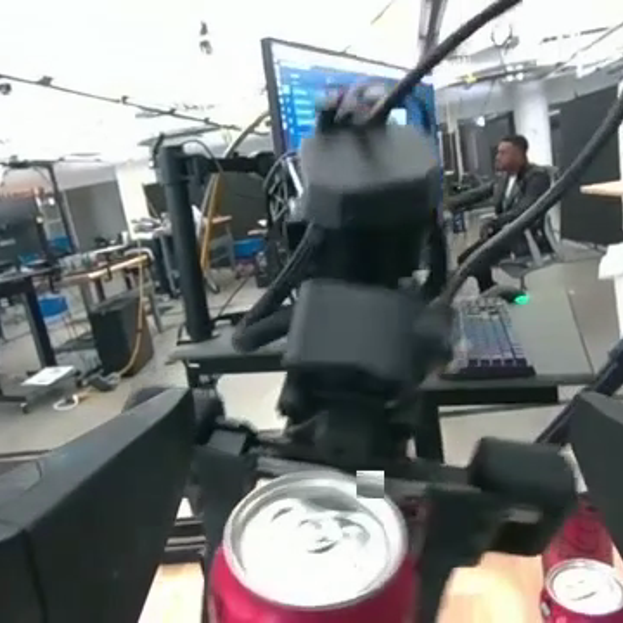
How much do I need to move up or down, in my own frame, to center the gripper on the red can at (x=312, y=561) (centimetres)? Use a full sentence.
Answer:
For the arm to point straight at the red can at (x=312, y=561), its up/down shift in the gripper's own frame is 6.9 cm down.
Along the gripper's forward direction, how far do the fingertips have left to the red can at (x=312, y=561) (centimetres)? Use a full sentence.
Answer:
The fingertips would draw level with the red can at (x=312, y=561) after a forward move of 3.4 cm.
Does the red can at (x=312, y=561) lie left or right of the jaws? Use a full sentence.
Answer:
To grasp the red can at (x=312, y=561), the jaws have to slide left.
